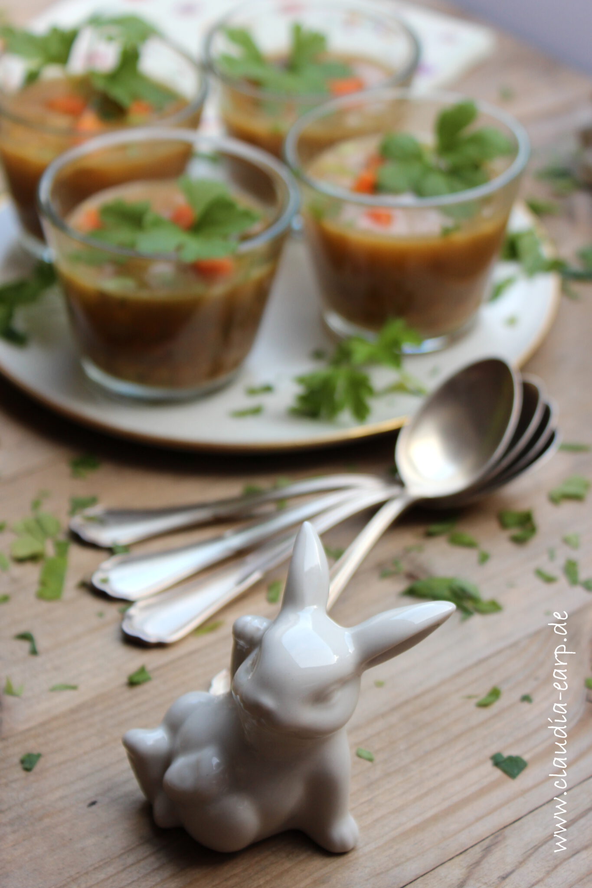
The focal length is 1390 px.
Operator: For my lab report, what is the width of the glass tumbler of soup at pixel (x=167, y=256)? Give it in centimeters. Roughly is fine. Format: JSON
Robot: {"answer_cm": 9}
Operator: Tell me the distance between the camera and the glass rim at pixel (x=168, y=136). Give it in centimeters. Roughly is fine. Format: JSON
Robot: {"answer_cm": 47}
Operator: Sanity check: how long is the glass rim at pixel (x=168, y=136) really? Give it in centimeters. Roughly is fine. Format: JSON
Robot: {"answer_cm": 8}
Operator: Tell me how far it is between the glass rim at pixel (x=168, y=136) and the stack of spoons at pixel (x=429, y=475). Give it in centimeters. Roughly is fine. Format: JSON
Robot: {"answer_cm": 15}
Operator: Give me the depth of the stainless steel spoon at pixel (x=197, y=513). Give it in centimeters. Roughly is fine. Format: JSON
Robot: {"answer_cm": 41}
